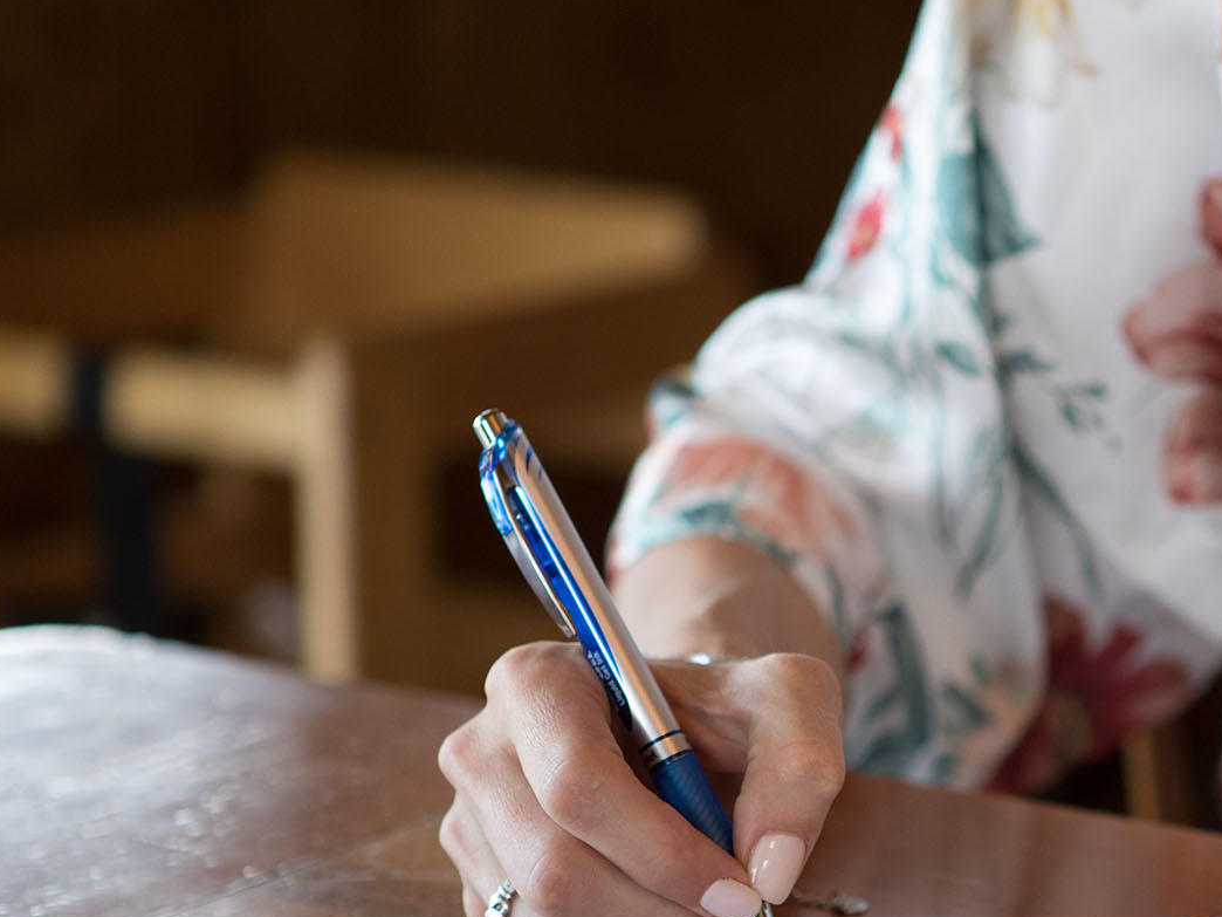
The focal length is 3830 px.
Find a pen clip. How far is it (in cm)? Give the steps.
Pixel: (517, 512)
Edges: (484, 411), (563, 636)
Apparent size = sqrt((563 - 484)**2 + (636 - 411)**2) = 238 px
Actual size ~ 5.6 cm
Distance = focal length * actual size / apparent size = 3830 * 5.6 / 238 = 90.1 cm
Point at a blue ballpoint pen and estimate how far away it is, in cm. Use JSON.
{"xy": [602, 638], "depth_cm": 88.3}
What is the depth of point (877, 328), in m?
1.178
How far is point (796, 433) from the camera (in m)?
1.143
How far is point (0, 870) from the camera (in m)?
0.913
